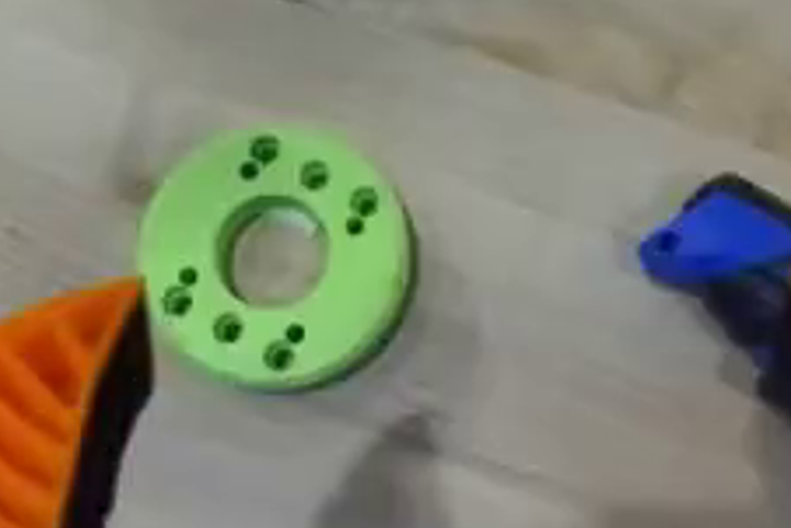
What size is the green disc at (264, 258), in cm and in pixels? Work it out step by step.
Physical span ≈ 8.8 cm
Edges: (141, 258), (411, 258)
Span in pixels = 411 − 141 = 270 px
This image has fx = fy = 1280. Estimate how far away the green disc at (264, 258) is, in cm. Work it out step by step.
Distance from the camera = focal length × physical span ÷ span in pixels = 1280 × 8.8 ÷ 270 = 41.7 cm
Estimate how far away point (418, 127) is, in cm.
44.7
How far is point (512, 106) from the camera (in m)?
0.448
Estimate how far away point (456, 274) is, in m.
0.435
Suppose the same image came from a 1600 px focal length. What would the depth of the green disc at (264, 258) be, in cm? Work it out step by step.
Distance from the camera = focal length × physical span ÷ span in pixels = 1600 × 8.8 ÷ 270 = 52.1 cm
